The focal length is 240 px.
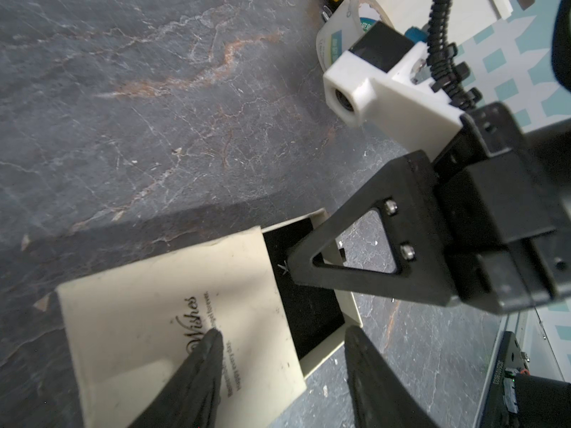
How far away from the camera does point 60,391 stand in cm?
9.4

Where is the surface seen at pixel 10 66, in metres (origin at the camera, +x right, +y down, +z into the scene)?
(-0.126, -0.063, 0.106)

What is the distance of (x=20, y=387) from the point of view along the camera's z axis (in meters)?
0.089

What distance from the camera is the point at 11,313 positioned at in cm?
9.1

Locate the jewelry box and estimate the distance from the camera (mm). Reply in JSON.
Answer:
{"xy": [160, 315], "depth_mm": 90}

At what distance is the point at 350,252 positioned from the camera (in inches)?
8.50

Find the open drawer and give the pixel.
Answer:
[352,308]

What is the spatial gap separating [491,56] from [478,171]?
23.12 inches

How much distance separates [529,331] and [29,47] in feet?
2.407

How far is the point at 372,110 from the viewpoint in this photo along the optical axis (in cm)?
15.2

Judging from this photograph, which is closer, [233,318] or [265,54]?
[233,318]

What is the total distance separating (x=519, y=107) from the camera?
467mm

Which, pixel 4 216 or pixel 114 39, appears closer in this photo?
pixel 4 216

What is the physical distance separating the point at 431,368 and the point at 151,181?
0.300 m

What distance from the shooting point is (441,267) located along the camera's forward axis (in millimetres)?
109

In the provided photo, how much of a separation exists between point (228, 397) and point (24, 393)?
75 millimetres

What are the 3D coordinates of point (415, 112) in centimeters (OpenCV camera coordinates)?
(7.1, -5.1, 13.0)

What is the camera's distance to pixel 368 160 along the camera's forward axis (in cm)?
27.2

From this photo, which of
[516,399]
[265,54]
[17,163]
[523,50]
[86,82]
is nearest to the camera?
[17,163]
